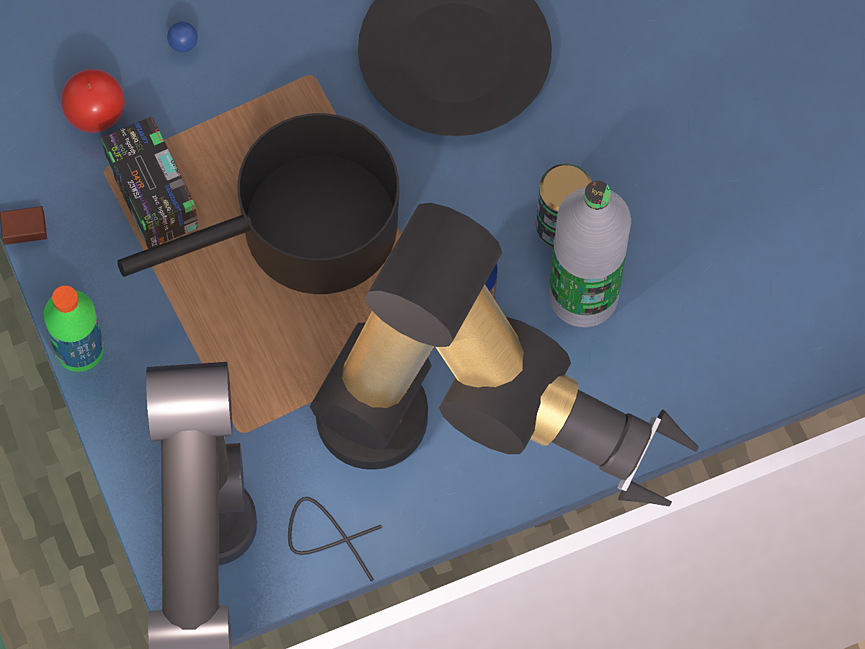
- estimated 3D distance, pixel (324,226) to the bottle located at (589,254): 0.41 m
- Distance (the plate located at (455,61), the pot located at (306,206)): 0.28 m
- pixel (324,226) z-depth: 3.80 m
- lens-to-pot located at (306,206) distance: 3.81 m
- the bottle located at (589,254) camera distance: 3.54 m
